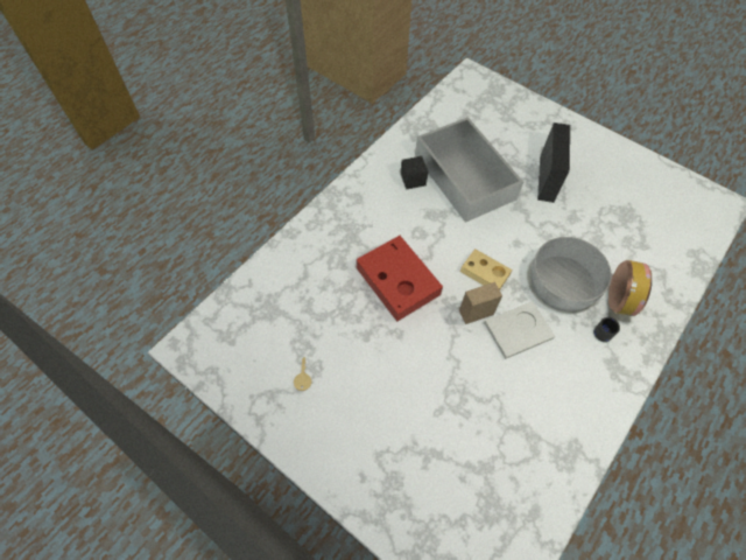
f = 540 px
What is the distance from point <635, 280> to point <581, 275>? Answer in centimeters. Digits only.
10.7
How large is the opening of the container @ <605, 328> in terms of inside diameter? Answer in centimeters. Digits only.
2.5
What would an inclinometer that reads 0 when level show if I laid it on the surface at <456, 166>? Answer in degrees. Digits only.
0
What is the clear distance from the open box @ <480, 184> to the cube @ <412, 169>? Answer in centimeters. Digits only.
1.0
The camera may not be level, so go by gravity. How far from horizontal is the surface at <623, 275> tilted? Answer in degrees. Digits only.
89
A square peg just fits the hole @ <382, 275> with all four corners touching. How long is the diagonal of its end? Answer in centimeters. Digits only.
1.5
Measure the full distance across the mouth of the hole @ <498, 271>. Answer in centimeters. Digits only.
2.2
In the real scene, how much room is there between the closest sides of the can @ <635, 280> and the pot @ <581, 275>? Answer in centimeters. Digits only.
1.2
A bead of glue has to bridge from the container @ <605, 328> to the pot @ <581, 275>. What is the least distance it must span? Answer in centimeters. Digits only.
2.7
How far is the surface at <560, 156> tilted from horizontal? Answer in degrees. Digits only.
0
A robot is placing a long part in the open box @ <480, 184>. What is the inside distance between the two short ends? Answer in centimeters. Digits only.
16.8
